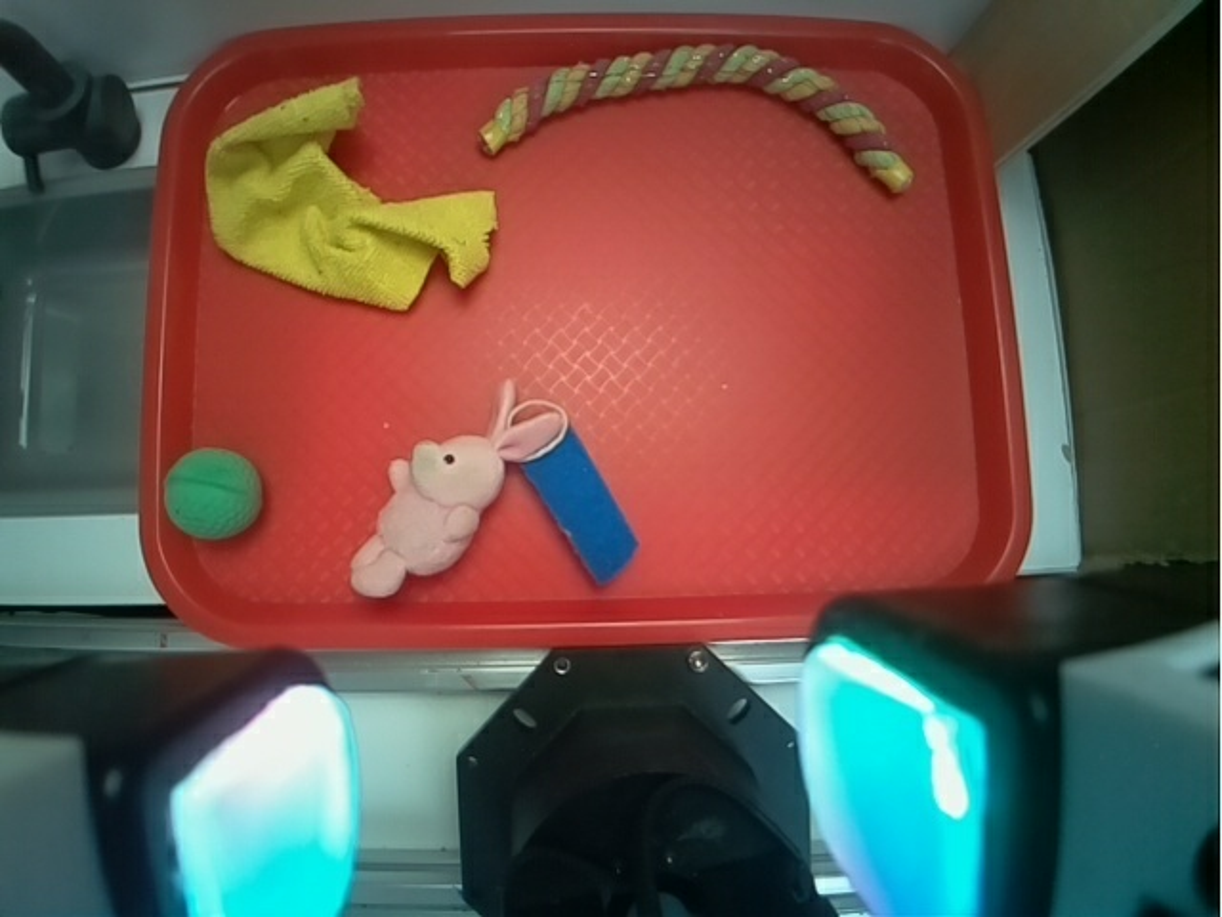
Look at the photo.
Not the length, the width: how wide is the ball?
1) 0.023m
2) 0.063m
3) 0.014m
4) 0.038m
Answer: 4
